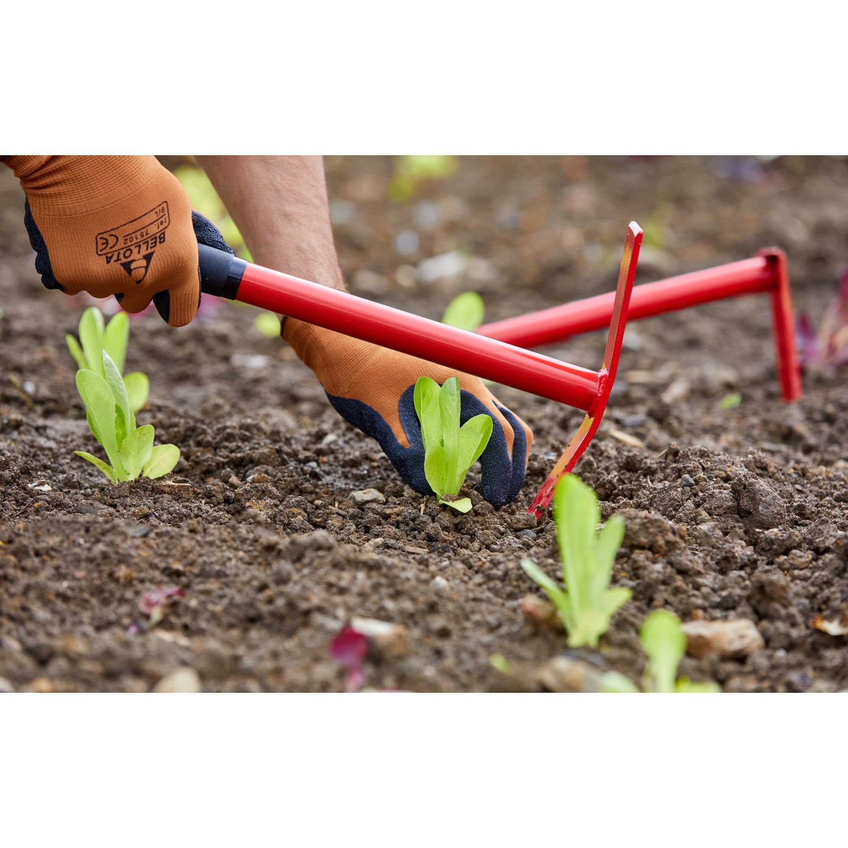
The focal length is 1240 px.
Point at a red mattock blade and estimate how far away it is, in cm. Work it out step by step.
Pixel: (603, 374)
Opposite edges: (537, 519), (639, 226)
Apparent span = √((639 − 537)² + (519 − 226)²) = 310 px
Physical span ≈ 19.1 cm
Depth = focal length × physical span ÷ apparent span = 1240 × 19.1 ÷ 310 = 76.4 cm
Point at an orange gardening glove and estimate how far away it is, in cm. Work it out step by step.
Pixel: (392, 406)
Opposite edges: (282, 333), (523, 472)
Apparent span = √((523 − 282)² + (472 − 333)²) = 278 px
Physical span ≈ 17.6 cm
Depth = focal length × physical span ÷ apparent span = 1240 × 17.6 ÷ 278 = 78.5 cm
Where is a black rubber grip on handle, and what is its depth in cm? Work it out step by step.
Pixel: (219, 272)
Opposite edges: (202, 244), (235, 298)
Apparent span = √((235 − 202)² + (298 − 244)²) = 63 px
Physical span ≈ 3.8 cm
Depth = focal length × physical span ÷ apparent span = 1240 × 3.8 ÷ 63 = 74.8 cm
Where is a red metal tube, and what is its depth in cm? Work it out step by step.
Pixel: (419, 336)
Opposite edges: (241, 280), (598, 392)
Apparent span = √((598 − 241)² + (392 − 280)²) = 374 px
Physical span ≈ 22.2 cm
Depth = focal length × physical span ÷ apparent span = 1240 × 22.2 ÷ 374 = 73.6 cm
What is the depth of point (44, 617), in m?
0.63
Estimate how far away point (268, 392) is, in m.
1.03
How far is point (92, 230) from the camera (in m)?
0.73
